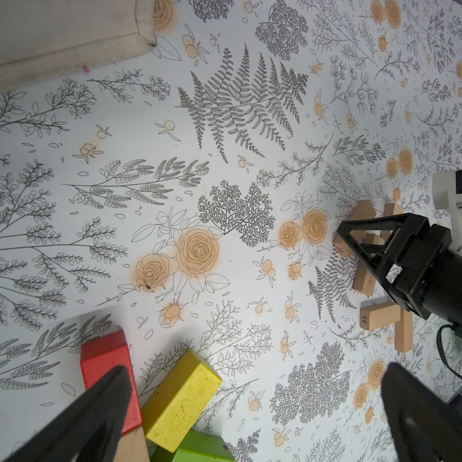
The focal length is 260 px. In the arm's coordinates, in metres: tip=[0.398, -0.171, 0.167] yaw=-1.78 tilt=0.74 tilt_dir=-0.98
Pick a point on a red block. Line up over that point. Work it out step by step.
Red block: at (106, 353)
Going straight down, the gripper lands at: (158, 299)
Gap right in the picture ≈ -0.040 m
Gap up in the picture ≈ -0.024 m
Picture right, in the arm's axes = (cos(yaw), sin(yaw)) = (cos(-1.78), sin(-1.78)) = (-0.208, -0.978)
Picture up, in the arm's axes = (-sin(yaw), cos(yaw)) = (0.978, -0.208)
Move = gap right × picture right + gap up × picture up = -0.040 × (-0.208, -0.978) + (-0.024) × (0.978, -0.208) = (-0.015, 0.044) m
Goal = tip + move = (0.398, -0.171) + (-0.015, 0.044) = (0.383, -0.127) m
Distance to move = √((-0.015)² + 0.044²) = 0.046 m
Lined up already (within 0.02 m)? 0.046 ≥ 0.02, so no
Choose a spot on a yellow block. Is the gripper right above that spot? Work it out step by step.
Yellow block: at (172, 409)
Going straight down, the gripper lands at: (158, 299)
Gap right in the picture ≈ 0.006 m
Gap up in the picture ≈ -0.074 m
Picture right, in the arm's axes = (cos(yaw), sin(yaw)) = (cos(-1.78), sin(-1.78)) = (-0.208, -0.978)
Picture up, in the arm's axes = (-sin(yaw), cos(yaw)) = (0.978, -0.208)
Move = gap right × picture right + gap up × picture up = 0.006 × (-0.208, -0.978) + (-0.074) × (0.978, -0.208) = (-0.074, 0.010) m
Goal = tip + move = (0.398, -0.171) + (-0.074, 0.010) = (0.324, -0.161) m
Distance to move = √((-0.074)² + 0.010²) = 0.075 m
Lined up (within 0.02 m)? 0.075 ≥ 0.02, so no
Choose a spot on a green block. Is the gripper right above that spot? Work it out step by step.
Green block: at (208, 443)
Going straight down, the gripper lands at: (158, 299)
Gap right in the picture ≈ 0.042 m
Gap up in the picture ≈ -0.122 m
Picture right, in the arm's axes = (cos(yaw), sin(yaw)) = (cos(-1.78), sin(-1.78)) = (-0.208, -0.978)
Picture up, in the arm's axes = (-sin(yaw), cos(yaw)) = (0.978, -0.208)
Move = gap right × picture right + gap up × picture up = 0.042 × (-0.208, -0.978) + (-0.122) × (0.978, -0.208) = (-0.128, -0.016) m
Goal = tip + move = (0.398, -0.171) + (-0.128, -0.016) = (0.270, -0.187) m
Distance to move = √((-0.128)² + (-0.016)²) = 0.129 m
Lined up (within 0.02 m)? 0.129 ≥ 0.02, so no
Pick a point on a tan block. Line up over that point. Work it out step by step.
Tan block: at (377, 315)
Going straight down, the gripper lands at: (158, 299)
Gap right in the picture ≈ 0.285 m
Gap up in the picture ≈ -0.050 m
Picture right, in the arm's axes = (cos(yaw), sin(yaw)) = (cos(-1.78), sin(-1.78)) = (-0.208, -0.978)
Picture up, in the arm's axes = (-sin(yaw), cos(yaw)) = (0.978, -0.208)
Move = gap right × picture right + gap up × picture up = 0.285 × (-0.208, -0.978) + (-0.050) × (0.978, -0.208) = (-0.108, -0.268) m
Goal = tip + move = (0.398, -0.171) + (-0.108, -0.268) = (0.290, -0.439) m
Distance to move = √((-0.108)² + (-0.268)²) = 0.289 m
Lined up already (within 0.02 m)? 0.289 ≥ 0.02, so no
